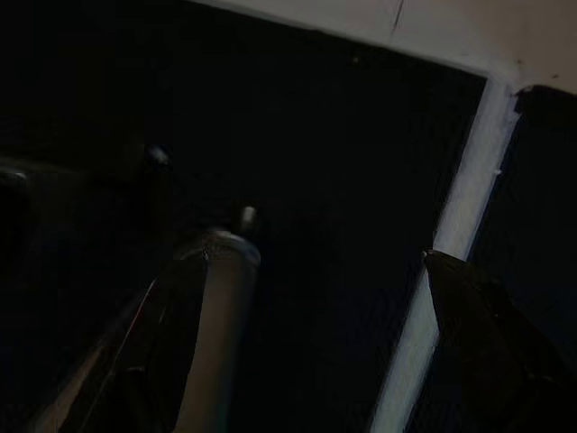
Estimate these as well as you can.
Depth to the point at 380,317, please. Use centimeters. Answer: 48.2 centimeters
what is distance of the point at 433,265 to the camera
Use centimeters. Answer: 11.2 centimeters
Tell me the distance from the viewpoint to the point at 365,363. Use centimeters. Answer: 48.7 centimeters
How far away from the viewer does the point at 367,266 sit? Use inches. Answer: 19.7 inches
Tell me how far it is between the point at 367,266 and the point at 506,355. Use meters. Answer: 0.436 meters
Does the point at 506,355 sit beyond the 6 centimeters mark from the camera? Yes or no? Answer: yes
